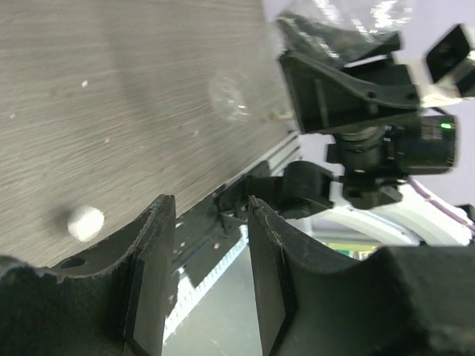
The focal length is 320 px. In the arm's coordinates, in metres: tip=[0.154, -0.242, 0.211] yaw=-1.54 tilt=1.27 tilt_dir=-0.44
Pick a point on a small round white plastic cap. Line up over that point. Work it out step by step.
Small round white plastic cap: at (85, 221)
Going straight down, the gripper lands at: (15, 206)
Error right in the picture ≈ 0.052 m
Error up in the picture ≈ -0.013 m
Picture right, in the arm's axes = (cos(yaw), sin(yaw)) = (cos(-1.54), sin(-1.54)) = (0.031, -1.000)
Picture up, in the arm's axes = (-sin(yaw), cos(yaw)) = (1.000, 0.031)
Move = error right · picture right + error up · picture up = 0.052 · (0.031, -1.000) + (-0.013) · (1.000, 0.031) = (-0.011, -0.052) m
New position = tip + move = (0.154, -0.242) + (-0.011, -0.052) = (0.143, -0.294) m
Distance to move = √((-0.011)² + (-0.052)²) = 0.053 m
Already lined up (within 0.02 m)? 0.053 ≥ 0.02, so no
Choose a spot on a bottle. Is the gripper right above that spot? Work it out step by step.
Bottle: at (366, 3)
Going straight down, the gripper lands at: (15, 206)
Error right in the picture ≈ 0.101 m
Error up in the picture ≈ 0.138 m
Picture right, in the arm's axes = (cos(yaw), sin(yaw)) = (cos(-1.54), sin(-1.54)) = (0.031, -1.000)
Picture up, in the arm's axes = (-sin(yaw), cos(yaw)) = (1.000, 0.031)
Move = error right · picture right + error up · picture up = 0.101 · (0.031, -1.000) + 0.138 · (1.000, 0.031) = (0.141, -0.097) m
New position = tip + move = (0.154, -0.242) + (0.141, -0.097) = (0.295, -0.339) m
Distance to move = √(0.141² + (-0.097)²) = 0.171 m
Lined up (within 0.02 m)? 0.171 ≥ 0.02, so no
